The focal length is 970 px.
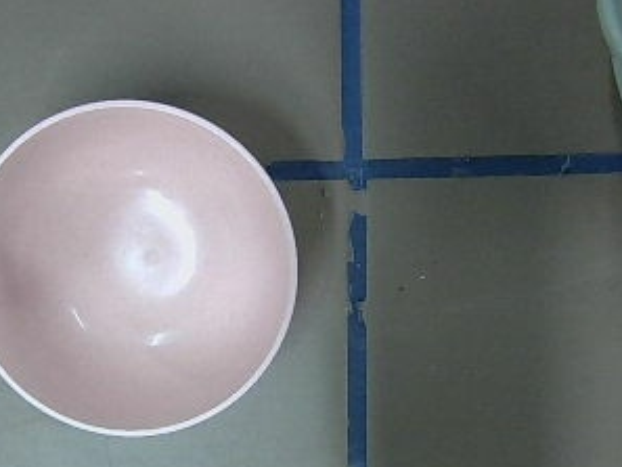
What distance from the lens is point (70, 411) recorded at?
432mm

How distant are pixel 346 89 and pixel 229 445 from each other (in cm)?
19.2

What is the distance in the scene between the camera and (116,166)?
46.9 cm

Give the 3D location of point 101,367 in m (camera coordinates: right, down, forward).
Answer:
(-0.103, 0.066, 0.470)

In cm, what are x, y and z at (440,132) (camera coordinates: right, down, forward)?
(6.4, -4.9, 49.2)

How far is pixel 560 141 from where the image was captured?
0.49m

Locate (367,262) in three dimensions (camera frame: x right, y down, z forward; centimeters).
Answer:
(2.9, 1.5, 49.6)

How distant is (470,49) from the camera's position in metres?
0.49

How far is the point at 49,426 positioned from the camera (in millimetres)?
500

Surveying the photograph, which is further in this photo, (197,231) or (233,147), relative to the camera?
(197,231)

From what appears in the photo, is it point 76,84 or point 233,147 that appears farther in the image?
point 76,84

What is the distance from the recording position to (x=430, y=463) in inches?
19.88

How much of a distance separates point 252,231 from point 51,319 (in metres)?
0.11

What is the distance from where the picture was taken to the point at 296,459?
50.4cm

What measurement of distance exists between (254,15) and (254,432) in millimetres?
211

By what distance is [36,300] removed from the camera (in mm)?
469

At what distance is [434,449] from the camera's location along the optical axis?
0.50 metres

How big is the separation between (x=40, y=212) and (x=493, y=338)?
235 millimetres

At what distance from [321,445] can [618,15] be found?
0.26 metres

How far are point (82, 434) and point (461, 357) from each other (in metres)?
0.20
